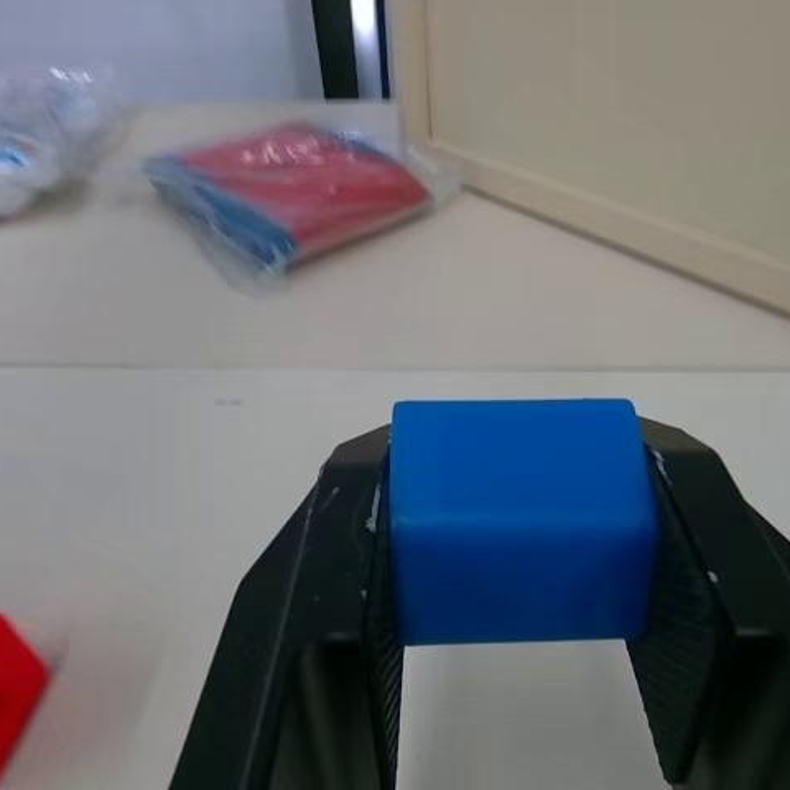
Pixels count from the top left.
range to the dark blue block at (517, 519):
7cm
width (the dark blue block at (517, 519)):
3cm
